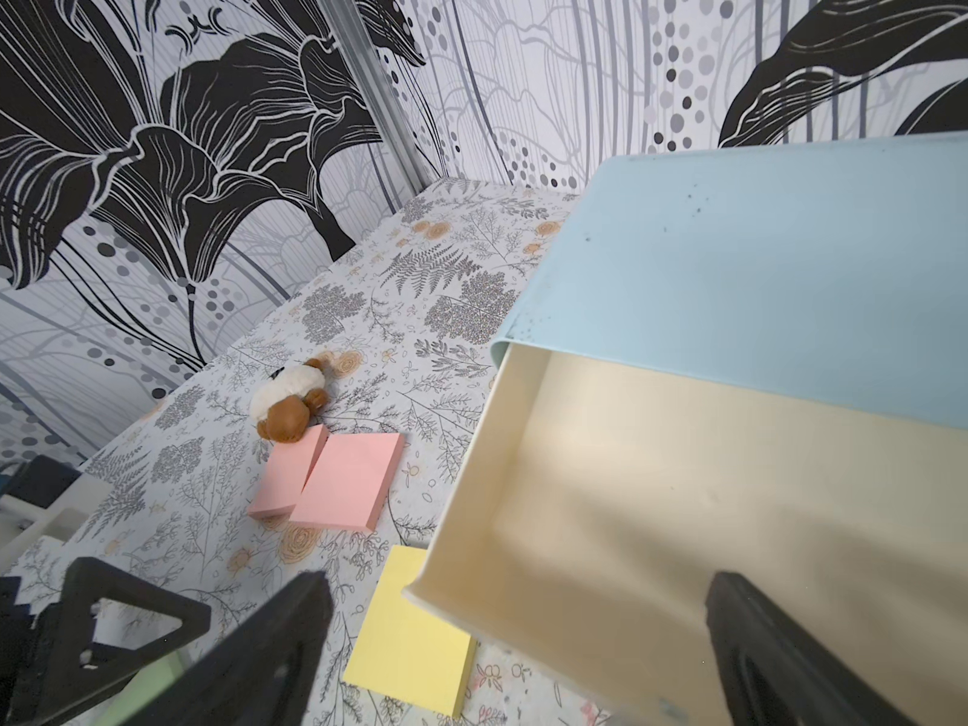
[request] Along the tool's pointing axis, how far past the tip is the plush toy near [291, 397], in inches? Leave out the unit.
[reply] 10.9
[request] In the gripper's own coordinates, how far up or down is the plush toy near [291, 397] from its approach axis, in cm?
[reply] 11.8 down
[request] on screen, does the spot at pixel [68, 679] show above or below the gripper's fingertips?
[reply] below
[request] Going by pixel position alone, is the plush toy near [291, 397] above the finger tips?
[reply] yes
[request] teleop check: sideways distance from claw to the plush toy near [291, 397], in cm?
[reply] 22.5 to the left
